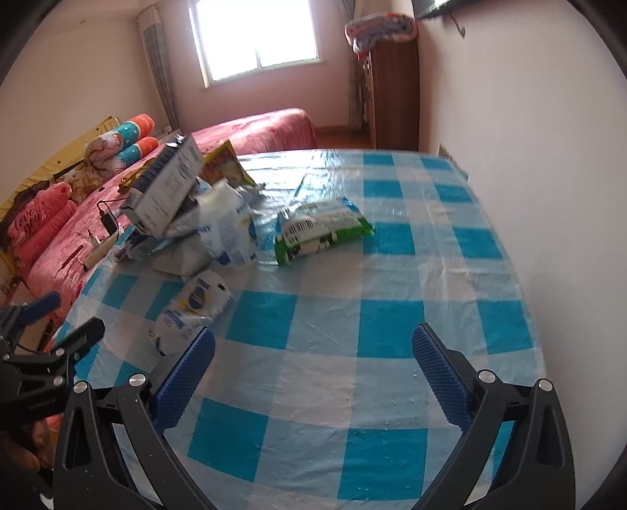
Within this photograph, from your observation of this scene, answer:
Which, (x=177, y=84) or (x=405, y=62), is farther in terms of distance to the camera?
(x=177, y=84)

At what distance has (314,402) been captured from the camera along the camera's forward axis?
0.151 meters

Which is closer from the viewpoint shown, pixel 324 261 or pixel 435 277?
pixel 435 277

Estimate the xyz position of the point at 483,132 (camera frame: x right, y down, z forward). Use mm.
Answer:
(548, -416, 567)

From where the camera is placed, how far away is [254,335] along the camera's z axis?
7.65 inches

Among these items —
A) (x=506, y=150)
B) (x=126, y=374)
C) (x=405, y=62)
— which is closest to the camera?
(x=126, y=374)

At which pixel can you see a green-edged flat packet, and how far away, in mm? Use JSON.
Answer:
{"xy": [325, 230], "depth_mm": 244}

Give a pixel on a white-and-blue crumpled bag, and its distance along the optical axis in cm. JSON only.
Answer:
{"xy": [192, 310], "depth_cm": 19.8}

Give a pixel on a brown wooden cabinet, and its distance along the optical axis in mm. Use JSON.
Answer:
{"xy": [391, 90], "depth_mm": 1196}

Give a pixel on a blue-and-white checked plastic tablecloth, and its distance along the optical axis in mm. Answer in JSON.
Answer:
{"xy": [391, 274], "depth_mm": 224}

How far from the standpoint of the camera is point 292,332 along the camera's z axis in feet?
0.636

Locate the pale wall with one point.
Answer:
(529,137)

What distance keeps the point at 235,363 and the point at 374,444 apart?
0.123 m

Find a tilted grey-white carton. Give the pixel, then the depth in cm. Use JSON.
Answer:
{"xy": [169, 188], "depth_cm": 23.0}

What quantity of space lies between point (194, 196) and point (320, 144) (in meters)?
2.125

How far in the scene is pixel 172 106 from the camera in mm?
2203

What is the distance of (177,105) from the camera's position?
2.271m

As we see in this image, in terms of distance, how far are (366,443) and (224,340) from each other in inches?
5.59

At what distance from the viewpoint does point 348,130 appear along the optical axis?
7.759ft

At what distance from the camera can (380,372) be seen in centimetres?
16.1

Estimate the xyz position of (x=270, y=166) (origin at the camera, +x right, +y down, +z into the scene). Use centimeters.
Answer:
(-8.7, -18.0, 43.8)

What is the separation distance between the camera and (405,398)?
0.143 m

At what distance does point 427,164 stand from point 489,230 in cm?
19.5
